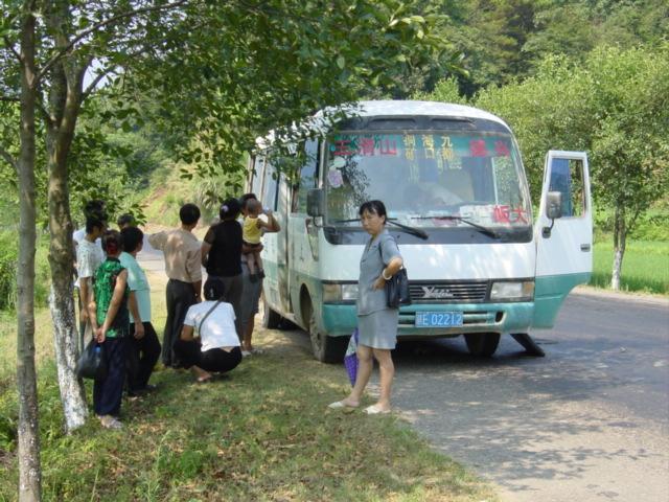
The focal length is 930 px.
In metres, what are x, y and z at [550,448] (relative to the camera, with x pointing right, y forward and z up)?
(1.55, 6.68, -1.41)

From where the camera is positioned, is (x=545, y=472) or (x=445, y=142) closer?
(x=545, y=472)

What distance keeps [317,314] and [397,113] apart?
2297mm

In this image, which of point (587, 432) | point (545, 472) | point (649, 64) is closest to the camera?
point (545, 472)

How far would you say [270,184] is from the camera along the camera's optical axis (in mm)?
12695

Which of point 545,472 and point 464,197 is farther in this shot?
point 464,197

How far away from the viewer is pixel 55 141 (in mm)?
6844

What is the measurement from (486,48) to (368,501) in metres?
72.1

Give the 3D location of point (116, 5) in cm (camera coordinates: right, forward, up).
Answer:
(-157, 673, 177)

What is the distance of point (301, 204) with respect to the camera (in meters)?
10.6

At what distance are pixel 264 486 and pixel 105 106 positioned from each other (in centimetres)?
431

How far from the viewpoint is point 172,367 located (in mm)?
9625

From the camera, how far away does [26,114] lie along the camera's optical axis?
5.67 meters

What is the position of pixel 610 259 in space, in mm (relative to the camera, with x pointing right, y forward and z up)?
(9299, 31328, -299)

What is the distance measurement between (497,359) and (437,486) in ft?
17.0

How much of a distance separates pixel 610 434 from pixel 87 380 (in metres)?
5.10

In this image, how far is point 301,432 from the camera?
6926mm

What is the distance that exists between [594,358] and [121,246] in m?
5.96

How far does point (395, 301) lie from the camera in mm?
7375

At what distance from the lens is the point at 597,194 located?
22859 mm

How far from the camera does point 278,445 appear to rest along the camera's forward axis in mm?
6734

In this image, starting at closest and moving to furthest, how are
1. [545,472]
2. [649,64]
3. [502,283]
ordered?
1. [545,472]
2. [502,283]
3. [649,64]

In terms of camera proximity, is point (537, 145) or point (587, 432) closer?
point (587, 432)
